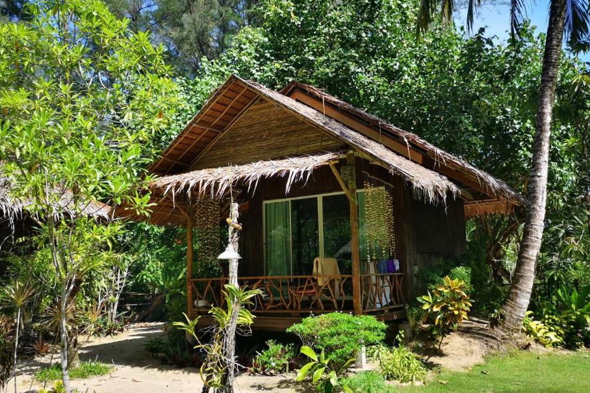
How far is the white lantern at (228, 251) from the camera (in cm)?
532.4
